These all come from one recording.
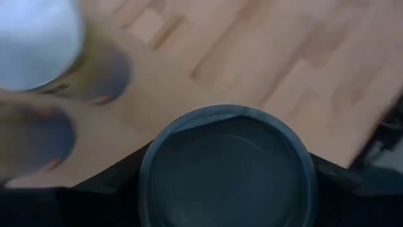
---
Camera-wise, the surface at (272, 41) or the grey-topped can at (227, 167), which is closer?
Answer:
the grey-topped can at (227, 167)
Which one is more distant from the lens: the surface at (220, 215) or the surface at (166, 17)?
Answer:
the surface at (166, 17)
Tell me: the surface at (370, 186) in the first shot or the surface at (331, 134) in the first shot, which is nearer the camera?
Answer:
the surface at (370, 186) in the first shot
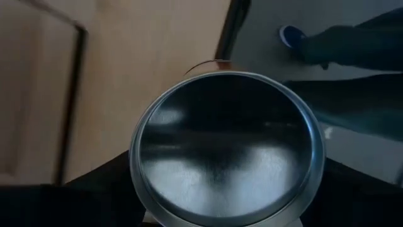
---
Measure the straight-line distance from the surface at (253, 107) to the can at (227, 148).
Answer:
18 millimetres
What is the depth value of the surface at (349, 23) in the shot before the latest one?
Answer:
392 millimetres
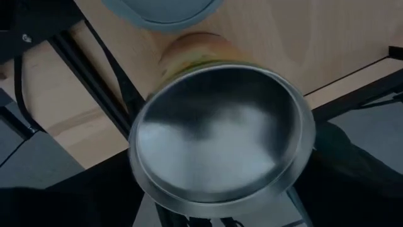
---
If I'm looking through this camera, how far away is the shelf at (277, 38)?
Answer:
155 millimetres
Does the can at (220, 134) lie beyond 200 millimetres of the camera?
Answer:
no
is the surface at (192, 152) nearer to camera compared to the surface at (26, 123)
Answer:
yes
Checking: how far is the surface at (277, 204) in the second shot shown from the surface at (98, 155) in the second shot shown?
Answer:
247 millimetres
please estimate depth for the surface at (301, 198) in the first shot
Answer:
80 millimetres
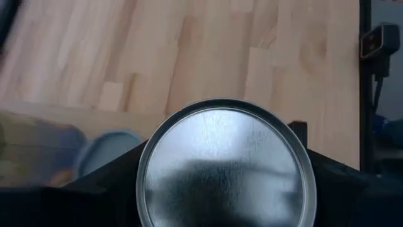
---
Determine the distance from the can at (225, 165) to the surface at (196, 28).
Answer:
391 millimetres
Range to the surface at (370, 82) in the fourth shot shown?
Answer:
353 millimetres
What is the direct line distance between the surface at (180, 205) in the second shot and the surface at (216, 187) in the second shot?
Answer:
16 millimetres
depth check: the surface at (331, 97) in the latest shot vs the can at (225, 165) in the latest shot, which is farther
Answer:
the surface at (331, 97) in the latest shot
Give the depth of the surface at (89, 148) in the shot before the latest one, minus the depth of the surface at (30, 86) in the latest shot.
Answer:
-62 millimetres
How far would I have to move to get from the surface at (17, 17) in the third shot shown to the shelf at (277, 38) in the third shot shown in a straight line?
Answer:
291 millimetres
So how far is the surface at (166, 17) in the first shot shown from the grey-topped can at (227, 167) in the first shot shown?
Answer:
346 millimetres
